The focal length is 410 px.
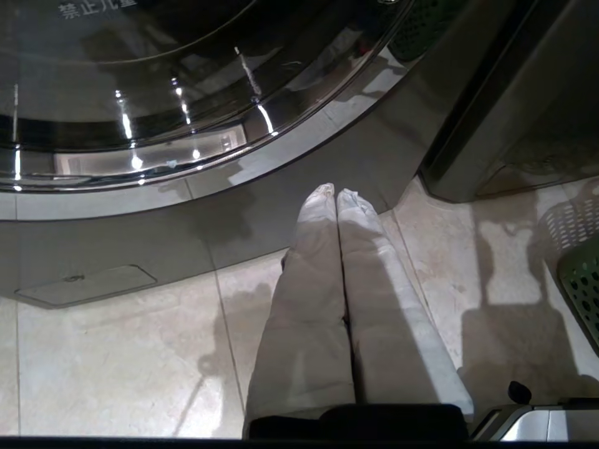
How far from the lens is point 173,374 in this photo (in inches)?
25.19

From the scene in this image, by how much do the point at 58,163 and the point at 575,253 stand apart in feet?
2.31

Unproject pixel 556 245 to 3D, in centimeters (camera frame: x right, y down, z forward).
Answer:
(45.8, 3.7, 72.2)

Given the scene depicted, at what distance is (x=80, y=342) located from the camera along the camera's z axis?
25.93 inches

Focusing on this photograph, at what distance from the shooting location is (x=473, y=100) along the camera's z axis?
51.5cm

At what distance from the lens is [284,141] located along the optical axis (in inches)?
14.68

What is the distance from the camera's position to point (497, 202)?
0.75 meters

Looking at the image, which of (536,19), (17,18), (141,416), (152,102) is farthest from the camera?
(141,416)

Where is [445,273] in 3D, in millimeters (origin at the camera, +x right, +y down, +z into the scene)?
(252, 85, 703)

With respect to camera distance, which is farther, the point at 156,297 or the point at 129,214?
the point at 156,297

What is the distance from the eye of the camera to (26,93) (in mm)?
275

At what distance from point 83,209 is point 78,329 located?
39.1 cm

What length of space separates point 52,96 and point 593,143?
0.69m

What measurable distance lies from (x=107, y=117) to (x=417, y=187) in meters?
0.58

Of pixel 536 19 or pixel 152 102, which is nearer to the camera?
pixel 152 102

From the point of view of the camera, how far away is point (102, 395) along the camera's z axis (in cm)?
62.8

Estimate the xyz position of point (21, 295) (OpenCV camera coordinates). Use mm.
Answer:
(-384, 98, 556)

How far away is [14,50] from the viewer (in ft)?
0.78

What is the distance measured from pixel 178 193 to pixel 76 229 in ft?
0.40

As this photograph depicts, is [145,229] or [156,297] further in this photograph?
[156,297]

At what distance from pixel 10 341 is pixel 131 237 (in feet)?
1.25

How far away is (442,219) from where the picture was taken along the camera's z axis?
740 mm

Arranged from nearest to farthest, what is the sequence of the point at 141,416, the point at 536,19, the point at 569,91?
the point at 536,19 → the point at 569,91 → the point at 141,416
